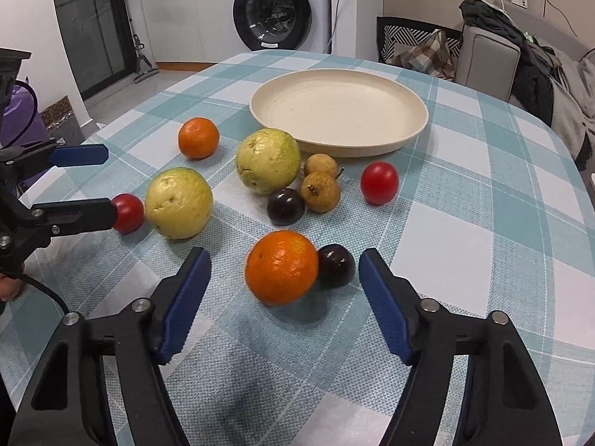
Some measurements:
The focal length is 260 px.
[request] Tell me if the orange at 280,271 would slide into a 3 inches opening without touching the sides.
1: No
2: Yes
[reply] 2
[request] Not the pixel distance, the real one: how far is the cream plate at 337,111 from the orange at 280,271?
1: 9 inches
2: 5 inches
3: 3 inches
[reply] 1
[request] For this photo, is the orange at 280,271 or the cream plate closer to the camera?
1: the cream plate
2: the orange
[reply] 2
